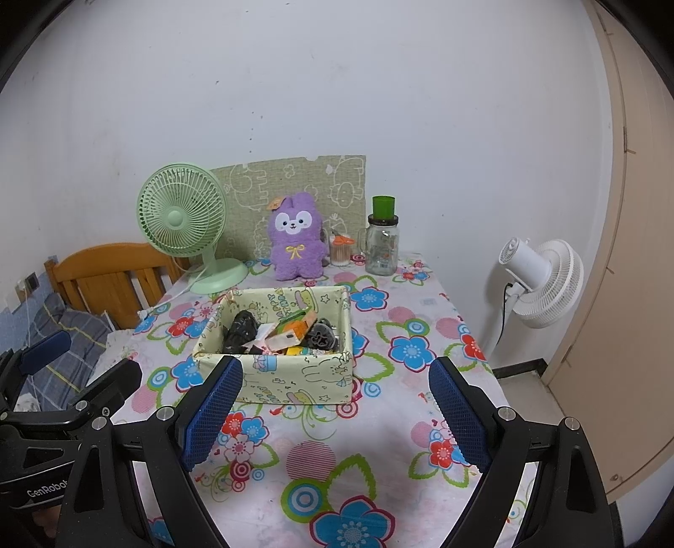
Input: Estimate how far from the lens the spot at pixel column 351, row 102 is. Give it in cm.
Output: 53.5 centimetres
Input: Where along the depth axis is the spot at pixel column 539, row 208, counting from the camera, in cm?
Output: 66.1 centimetres
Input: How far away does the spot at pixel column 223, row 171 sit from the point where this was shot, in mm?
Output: 617 millimetres
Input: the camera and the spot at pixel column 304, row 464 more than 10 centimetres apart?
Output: Yep
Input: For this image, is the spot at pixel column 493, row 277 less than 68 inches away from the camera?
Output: Yep
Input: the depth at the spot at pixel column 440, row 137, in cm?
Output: 57.7 centimetres
